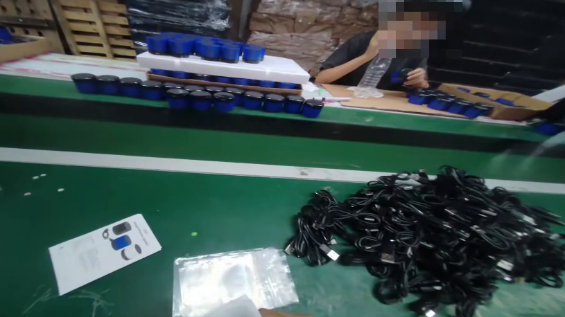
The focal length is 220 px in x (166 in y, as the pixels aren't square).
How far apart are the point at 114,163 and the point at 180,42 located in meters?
0.553

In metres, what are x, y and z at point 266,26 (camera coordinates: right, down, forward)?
(-0.201, -2.056, 2.597)

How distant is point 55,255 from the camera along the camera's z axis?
0.212m

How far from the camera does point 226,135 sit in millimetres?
736

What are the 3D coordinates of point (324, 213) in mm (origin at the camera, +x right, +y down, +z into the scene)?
(61, 109, 334)

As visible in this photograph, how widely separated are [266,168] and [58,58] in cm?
99.9

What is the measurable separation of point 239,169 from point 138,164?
0.170 meters

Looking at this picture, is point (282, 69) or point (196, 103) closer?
point (196, 103)

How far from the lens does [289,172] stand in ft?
1.411

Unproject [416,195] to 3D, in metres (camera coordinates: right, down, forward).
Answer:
(0.217, 0.082, 0.394)

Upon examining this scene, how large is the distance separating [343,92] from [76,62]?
1.035 m

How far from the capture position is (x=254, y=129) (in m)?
0.777

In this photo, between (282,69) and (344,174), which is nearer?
(344,174)

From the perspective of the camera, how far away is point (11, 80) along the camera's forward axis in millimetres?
504

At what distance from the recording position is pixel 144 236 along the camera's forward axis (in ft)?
0.832

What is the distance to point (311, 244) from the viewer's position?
11.83 inches

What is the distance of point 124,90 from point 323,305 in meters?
0.779

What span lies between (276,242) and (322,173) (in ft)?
0.681

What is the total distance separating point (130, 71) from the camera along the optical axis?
0.694m

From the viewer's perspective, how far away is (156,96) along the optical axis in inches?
23.72
